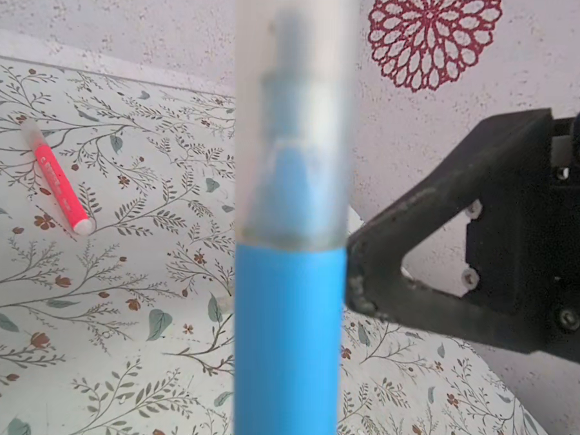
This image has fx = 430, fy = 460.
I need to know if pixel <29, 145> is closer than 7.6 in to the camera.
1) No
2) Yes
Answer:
1) No
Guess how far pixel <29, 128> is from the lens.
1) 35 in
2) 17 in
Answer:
2) 17 in
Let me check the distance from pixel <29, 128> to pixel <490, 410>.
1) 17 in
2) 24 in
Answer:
2) 24 in
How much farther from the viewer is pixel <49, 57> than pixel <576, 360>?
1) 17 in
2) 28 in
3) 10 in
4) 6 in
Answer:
1) 17 in
